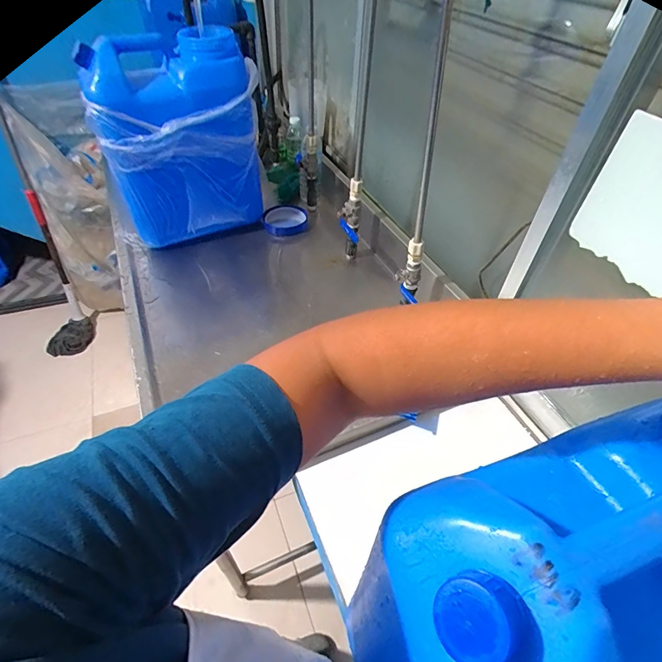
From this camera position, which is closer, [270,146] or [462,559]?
[462,559]

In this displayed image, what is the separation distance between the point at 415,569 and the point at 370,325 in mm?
151

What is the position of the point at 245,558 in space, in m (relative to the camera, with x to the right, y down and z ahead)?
(-0.254, 0.672, 1.173)

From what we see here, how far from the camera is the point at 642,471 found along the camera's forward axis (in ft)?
0.906

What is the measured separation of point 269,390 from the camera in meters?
0.237

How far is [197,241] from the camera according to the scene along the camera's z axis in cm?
105.0

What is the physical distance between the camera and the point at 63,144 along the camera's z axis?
6.977 ft

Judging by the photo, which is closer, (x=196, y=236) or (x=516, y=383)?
(x=516, y=383)

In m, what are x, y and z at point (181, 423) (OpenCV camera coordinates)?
(-0.081, 0.050, 0.214)

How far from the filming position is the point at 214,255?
1.011 metres

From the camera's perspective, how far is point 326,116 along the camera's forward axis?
1.333m

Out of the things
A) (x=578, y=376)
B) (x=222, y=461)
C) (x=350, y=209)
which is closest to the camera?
(x=222, y=461)

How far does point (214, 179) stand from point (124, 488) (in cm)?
93.8

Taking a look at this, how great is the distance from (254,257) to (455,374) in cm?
86.4

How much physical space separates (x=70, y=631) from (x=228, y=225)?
1.013 m

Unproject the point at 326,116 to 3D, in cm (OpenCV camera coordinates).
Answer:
(-1.4, -72.0, 133.3)

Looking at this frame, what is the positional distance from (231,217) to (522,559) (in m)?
1.012

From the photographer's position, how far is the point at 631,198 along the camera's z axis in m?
0.489

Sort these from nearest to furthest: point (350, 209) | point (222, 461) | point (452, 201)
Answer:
1. point (222, 461)
2. point (350, 209)
3. point (452, 201)

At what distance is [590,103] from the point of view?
484 mm

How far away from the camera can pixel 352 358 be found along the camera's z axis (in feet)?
0.836

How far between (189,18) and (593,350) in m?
1.301
